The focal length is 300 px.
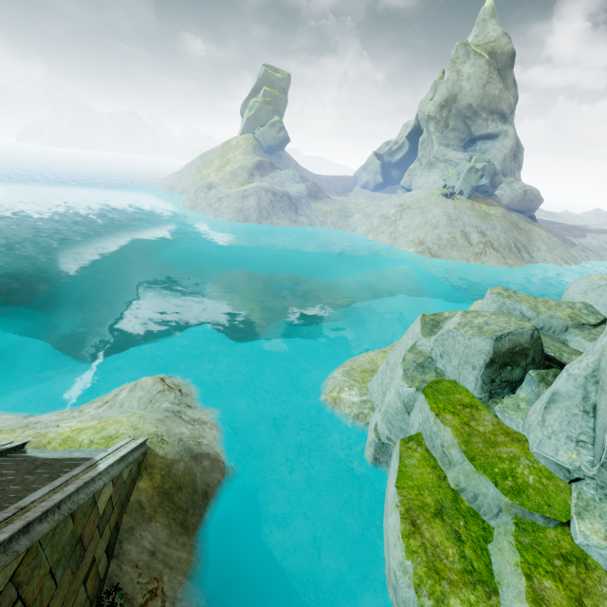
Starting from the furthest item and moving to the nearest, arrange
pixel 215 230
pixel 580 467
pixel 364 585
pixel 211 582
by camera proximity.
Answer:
pixel 215 230
pixel 364 585
pixel 211 582
pixel 580 467

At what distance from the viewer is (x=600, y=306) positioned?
10.2 meters

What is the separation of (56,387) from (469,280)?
117 ft

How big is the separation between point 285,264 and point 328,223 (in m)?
12.6

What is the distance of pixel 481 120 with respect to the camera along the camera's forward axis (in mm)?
46188

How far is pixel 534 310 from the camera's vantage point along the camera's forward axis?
9.63 m

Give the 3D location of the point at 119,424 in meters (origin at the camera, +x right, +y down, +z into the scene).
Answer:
(-4.88, 3.20, 8.02)

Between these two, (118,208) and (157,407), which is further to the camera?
(118,208)

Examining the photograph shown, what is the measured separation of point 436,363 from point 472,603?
16.7 ft

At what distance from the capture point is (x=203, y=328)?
52.3ft

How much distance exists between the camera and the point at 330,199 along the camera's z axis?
5275 centimetres

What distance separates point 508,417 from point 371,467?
4.26 m

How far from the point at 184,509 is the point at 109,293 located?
33.8m

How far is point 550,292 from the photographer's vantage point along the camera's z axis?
33.6 metres

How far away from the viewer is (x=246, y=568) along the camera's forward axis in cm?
694

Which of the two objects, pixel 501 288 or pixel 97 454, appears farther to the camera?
pixel 501 288

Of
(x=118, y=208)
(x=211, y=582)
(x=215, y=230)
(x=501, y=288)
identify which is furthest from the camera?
(x=118, y=208)

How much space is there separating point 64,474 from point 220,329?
23292 mm

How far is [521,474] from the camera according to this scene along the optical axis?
5.60m

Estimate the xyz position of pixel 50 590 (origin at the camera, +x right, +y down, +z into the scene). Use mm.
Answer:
(-3160, 3587, 3795)

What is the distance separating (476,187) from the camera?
40250mm

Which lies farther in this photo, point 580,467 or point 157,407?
point 157,407

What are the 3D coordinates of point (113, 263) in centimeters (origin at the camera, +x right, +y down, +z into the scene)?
(-2485, -527, 3966)
